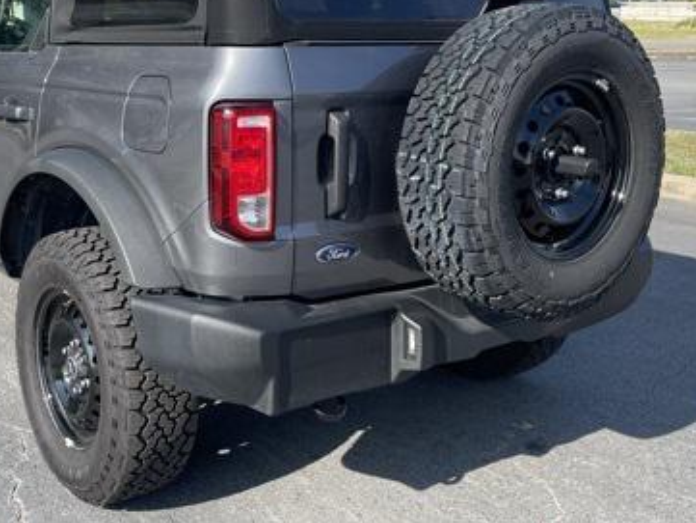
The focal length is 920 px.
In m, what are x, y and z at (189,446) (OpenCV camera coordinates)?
(-0.49, 0.57, 2.85)

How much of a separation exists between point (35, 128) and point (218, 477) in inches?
53.9

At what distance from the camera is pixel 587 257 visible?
9.09 feet

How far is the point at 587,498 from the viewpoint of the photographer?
315cm

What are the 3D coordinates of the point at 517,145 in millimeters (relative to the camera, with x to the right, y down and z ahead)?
(470, -325, 2610)

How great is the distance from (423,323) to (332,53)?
0.80m

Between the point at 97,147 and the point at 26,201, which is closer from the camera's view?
the point at 97,147

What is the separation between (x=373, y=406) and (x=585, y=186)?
1396mm

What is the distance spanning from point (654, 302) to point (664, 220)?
2.26 metres

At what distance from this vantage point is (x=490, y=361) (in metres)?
4.00

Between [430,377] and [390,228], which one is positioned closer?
[390,228]

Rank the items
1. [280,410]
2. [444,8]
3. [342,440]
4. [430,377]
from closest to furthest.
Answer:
[280,410], [444,8], [342,440], [430,377]

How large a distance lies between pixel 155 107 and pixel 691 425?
245 cm

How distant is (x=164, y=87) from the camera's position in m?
2.53

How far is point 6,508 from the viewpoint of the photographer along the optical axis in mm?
2904

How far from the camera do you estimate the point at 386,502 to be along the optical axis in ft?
10.1

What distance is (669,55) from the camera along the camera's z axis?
30484mm

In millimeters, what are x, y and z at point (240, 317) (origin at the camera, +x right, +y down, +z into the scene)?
(-290, 149, 2451)

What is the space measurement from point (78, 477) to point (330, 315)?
105 cm

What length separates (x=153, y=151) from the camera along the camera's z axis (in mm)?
2568

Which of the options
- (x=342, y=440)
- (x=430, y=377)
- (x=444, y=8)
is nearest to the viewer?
(x=444, y=8)

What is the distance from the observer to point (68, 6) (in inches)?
122
